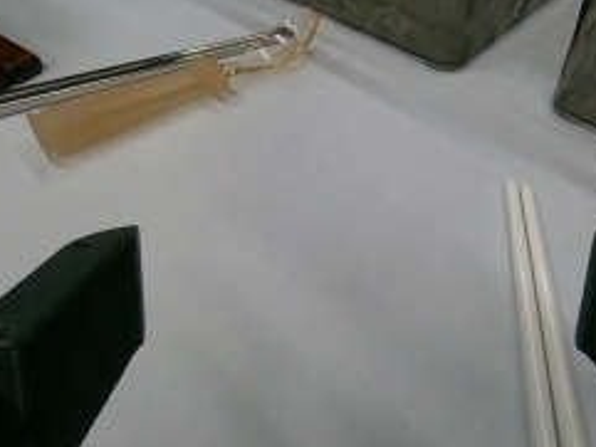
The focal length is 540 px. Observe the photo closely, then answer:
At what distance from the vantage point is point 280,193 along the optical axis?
191 mm

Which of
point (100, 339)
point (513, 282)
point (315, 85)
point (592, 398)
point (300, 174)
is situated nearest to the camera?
point (100, 339)

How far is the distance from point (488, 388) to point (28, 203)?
16.7 cm

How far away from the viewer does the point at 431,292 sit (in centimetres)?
16.0

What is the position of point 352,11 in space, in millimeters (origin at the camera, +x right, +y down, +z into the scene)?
(25, -99, 248)

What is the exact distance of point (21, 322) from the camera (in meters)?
0.064

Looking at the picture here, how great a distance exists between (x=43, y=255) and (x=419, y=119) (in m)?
0.146

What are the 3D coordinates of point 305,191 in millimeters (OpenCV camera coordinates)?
(3, -11, 191)

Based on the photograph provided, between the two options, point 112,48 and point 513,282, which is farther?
point 112,48

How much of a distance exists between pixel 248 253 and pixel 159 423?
2.28 inches

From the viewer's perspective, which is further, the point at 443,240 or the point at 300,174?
the point at 300,174

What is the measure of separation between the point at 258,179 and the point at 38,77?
0.431ft

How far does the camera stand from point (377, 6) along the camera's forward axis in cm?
23.5

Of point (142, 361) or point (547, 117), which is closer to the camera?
point (142, 361)

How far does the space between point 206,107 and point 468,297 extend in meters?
0.132

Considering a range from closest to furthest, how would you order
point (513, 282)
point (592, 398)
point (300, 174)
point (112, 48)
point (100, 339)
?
point (100, 339) → point (592, 398) → point (513, 282) → point (300, 174) → point (112, 48)

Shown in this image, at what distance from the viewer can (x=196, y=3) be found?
0.286 m

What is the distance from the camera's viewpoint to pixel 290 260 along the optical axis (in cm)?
17.2

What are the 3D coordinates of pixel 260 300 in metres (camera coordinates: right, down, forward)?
(-0.011, 0.023, 0.163)

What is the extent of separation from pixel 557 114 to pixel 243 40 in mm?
144

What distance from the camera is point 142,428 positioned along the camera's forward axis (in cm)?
14.1

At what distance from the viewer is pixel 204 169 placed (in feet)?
0.663

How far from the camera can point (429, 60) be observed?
0.232 m
